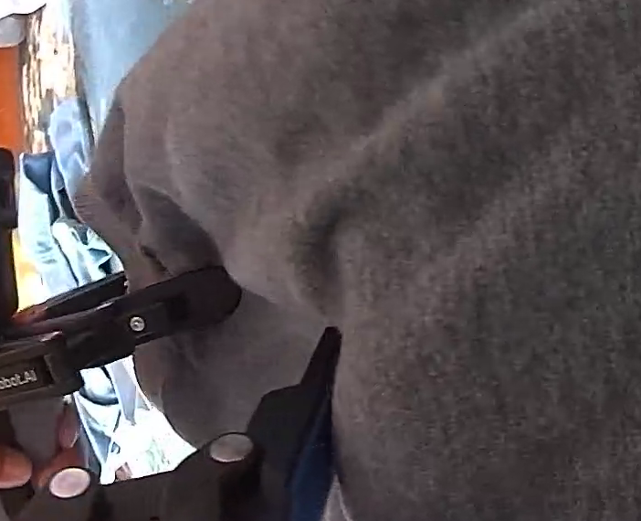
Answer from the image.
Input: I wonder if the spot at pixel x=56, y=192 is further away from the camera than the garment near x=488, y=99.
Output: yes
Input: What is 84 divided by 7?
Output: It is 12.
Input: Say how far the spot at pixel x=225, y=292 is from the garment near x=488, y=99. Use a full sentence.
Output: Measured in 3D, the distance from the spot at pixel x=225, y=292 to the garment near x=488, y=99 is 11.7cm.
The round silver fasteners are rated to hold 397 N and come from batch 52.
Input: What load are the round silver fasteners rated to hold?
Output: They are rated to hold 397 N.
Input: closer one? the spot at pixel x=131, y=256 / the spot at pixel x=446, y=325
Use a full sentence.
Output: Comparing the spot at pixel x=131, y=256 and the spot at pixel x=446, y=325, the smaller distance from the camera belongs to the spot at pixel x=446, y=325.
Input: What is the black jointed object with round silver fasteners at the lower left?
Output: It is a gripper with two jaws.
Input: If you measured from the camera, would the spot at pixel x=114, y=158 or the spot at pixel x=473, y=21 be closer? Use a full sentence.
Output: Depth-wise, of the spot at pixel x=114, y=158 and the spot at pixel x=473, y=21, the nearer is the spot at pixel x=473, y=21.
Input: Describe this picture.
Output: A close-up shows a large piece of soft dark grey fabric between black gripper jaws, with fingertips at the left edge and blue cloth in the background.
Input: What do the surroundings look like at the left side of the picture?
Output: They look bright and cluttered, with crumpled blue fabric lying around.
